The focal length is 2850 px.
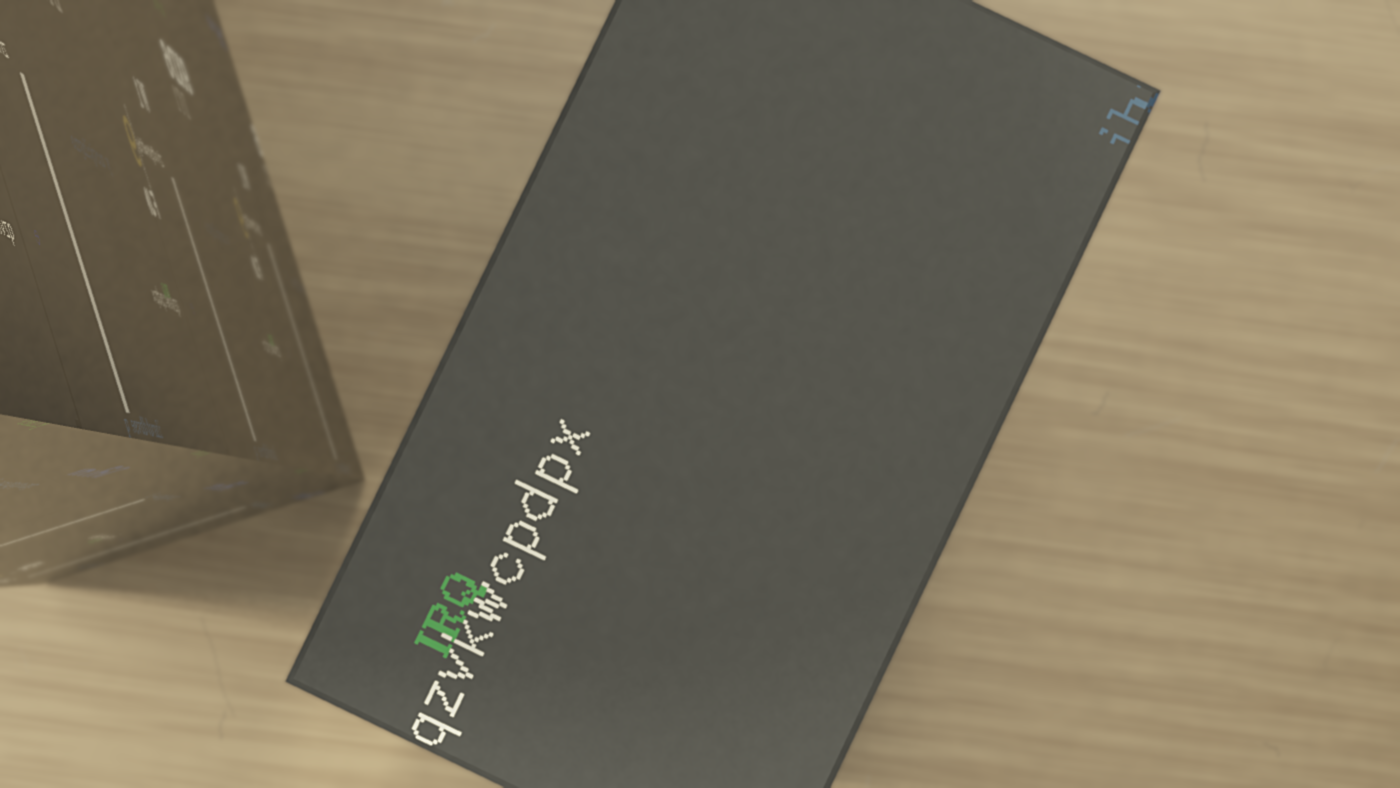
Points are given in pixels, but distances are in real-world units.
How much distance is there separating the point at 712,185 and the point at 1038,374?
19.1cm

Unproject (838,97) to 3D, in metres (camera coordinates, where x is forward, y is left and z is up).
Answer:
(0.298, -0.014, 0.031)

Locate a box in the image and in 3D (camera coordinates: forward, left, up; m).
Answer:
[723,391], at (0.297, -0.002, 0.000)

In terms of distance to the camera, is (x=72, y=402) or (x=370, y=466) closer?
(x=72, y=402)

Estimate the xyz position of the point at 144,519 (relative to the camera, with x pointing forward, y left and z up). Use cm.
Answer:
(40.0, 7.8, -1.8)

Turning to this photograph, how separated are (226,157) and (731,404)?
156 millimetres

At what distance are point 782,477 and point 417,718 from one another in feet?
0.148

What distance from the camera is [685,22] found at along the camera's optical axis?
0.299 metres

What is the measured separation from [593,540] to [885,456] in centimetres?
3.2

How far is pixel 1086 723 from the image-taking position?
0.477 meters

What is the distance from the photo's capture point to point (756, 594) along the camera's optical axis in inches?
11.63

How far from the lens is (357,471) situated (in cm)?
46.9

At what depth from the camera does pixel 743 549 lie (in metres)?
0.296

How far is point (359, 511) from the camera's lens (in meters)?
0.478

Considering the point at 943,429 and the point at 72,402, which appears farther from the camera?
the point at 943,429

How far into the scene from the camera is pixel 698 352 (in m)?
0.297

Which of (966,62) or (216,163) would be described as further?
(216,163)

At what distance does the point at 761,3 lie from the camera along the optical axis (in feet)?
0.980
